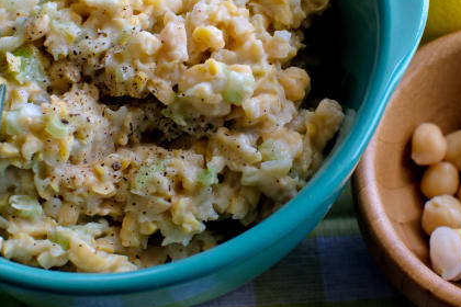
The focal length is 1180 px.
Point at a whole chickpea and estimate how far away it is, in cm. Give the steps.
Position in the image: (448, 253)
Opposite edges: (439, 227), (457, 280)
Size in pixels = √((457 − 439)² + (280 − 227)²) = 56 px
Actual size ≈ 1.4 cm
Depth = focal length × actual size / size in pixels = 1180 × 1.4 / 56 = 29.5 cm
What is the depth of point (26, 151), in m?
0.273
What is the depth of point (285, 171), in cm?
27.6
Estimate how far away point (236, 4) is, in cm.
29.7
